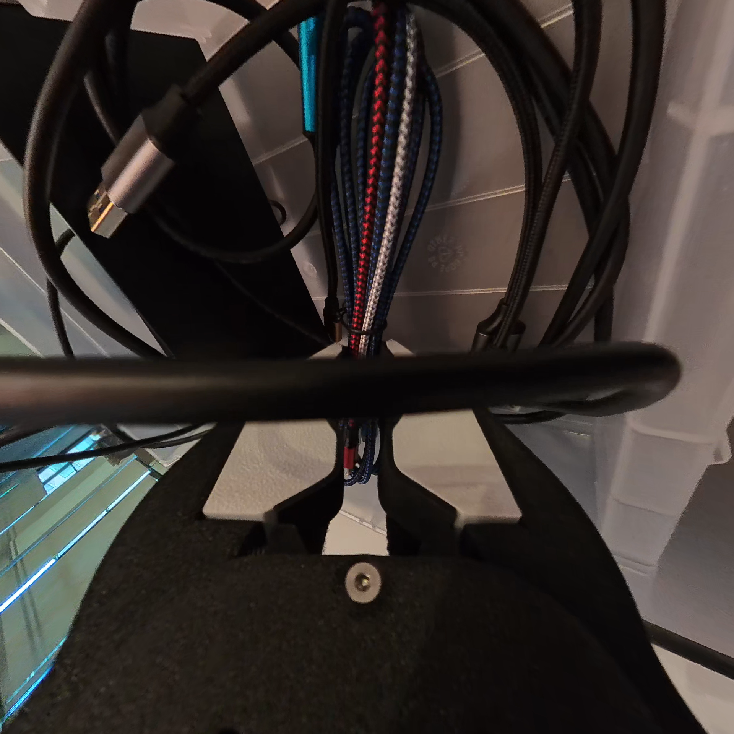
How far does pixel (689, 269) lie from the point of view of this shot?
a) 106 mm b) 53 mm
b)
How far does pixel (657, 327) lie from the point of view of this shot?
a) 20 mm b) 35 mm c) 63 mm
c)
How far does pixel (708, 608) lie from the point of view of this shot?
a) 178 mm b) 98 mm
a)
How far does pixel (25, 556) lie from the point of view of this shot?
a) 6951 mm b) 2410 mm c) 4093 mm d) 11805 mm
c)
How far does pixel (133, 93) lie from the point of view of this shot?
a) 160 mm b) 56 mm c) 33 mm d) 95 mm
d)
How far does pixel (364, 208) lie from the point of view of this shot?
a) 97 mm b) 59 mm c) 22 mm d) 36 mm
a)
